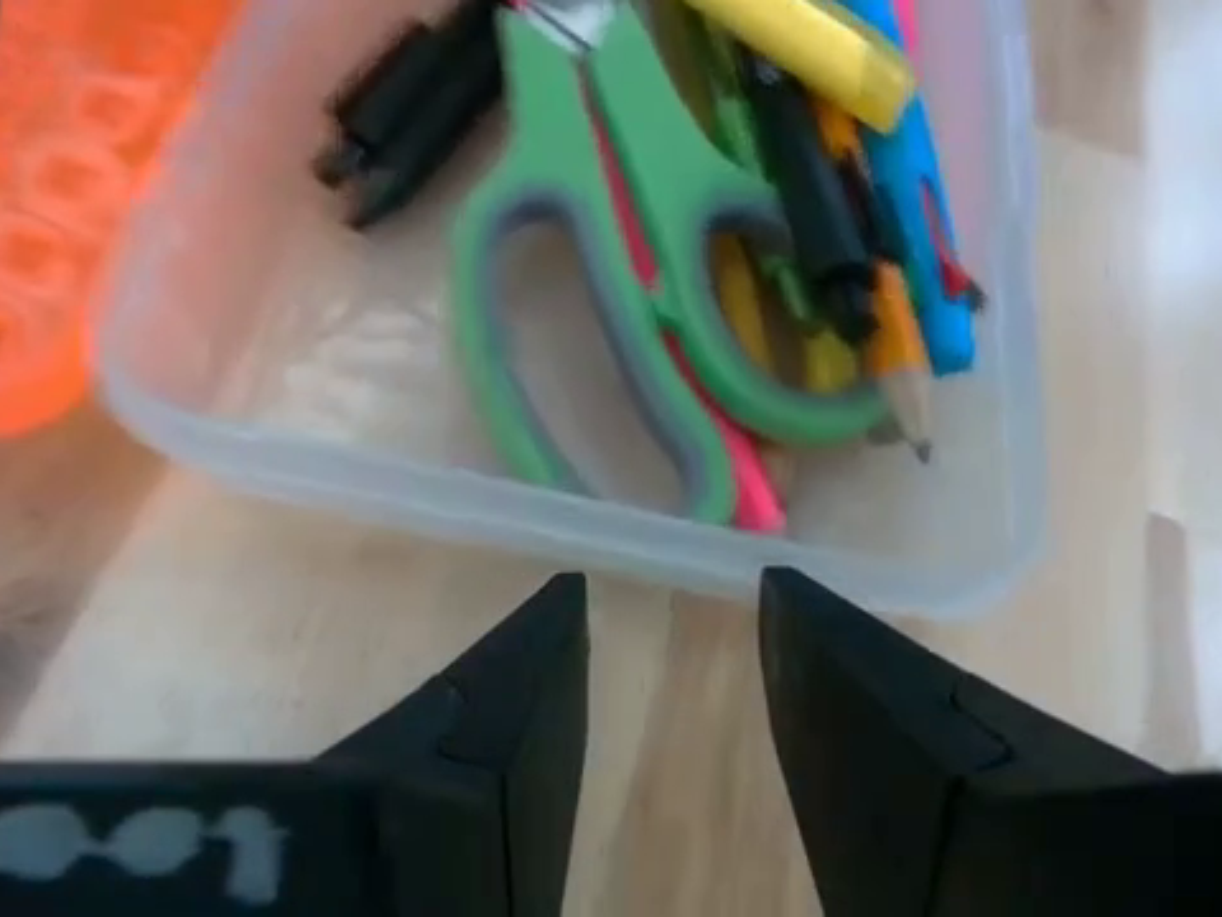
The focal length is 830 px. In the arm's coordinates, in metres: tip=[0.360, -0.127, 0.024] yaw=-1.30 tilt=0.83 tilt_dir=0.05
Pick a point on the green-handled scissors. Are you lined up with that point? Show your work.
Green-handled scissors: pixel (696, 194)
Going straight down, the gripper lands at: (628, 662)
Error right in the image ≈ 0.003 m
Error up in the image ≈ 0.069 m
Image right, in the arm's axes = (cos(yaw), sin(yaw)) = (cos(-1.30), sin(-1.30)) = (0.267, -0.964)
Image up, in the arm's axes = (-sin(yaw), cos(yaw)) = (0.964, 0.267)
Move = error right × image right + error up × image up = 0.003 × (0.267, -0.964) + 0.069 × (0.964, 0.267) = (0.067, 0.016) m
Goal = tip + move = (0.360, -0.127) + (0.067, 0.016) = (0.427, -0.111) m
Distance to move = √(0.067² + 0.016²) = 0.069 m
Lined up (within 0.02 m)? 0.069 ≥ 0.02, so no
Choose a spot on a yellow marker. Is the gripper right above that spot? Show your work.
Yellow marker: pixel (877, 92)
Going straight down, the gripper lands at: (628, 662)
Error right in the image ≈ 0.030 m
Error up in the image ≈ 0.084 m
Image right, in the arm's axes = (cos(yaw), sin(yaw)) = (cos(-1.30), sin(-1.30)) = (0.267, -0.964)
Image up, in the arm's axes = (-sin(yaw), cos(yaw)) = (0.964, 0.267)
Move = error right × image right + error up × image up = 0.030 × (0.267, -0.964) + 0.084 × (0.964, 0.267) = (0.089, -0.006) m
Goal = tip + move = (0.360, -0.127) + (0.089, -0.006) = (0.449, -0.133) m
Distance to move = √(0.089² + (-0.006)²) = 0.089 m
Lined up (within 0.02 m)? 0.089 ≥ 0.02, so no
